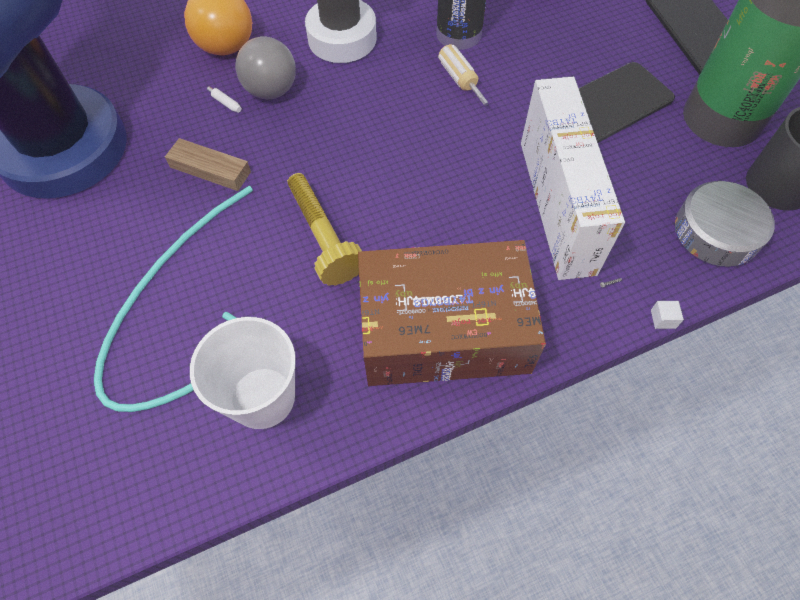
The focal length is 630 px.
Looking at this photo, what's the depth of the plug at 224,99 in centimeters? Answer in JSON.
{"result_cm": 72.8}

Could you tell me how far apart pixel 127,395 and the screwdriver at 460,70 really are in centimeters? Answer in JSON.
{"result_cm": 49.6}

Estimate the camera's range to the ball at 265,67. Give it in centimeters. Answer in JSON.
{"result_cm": 68.7}

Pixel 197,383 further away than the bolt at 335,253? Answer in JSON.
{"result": false}

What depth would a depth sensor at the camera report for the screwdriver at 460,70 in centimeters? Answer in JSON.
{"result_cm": 72.8}

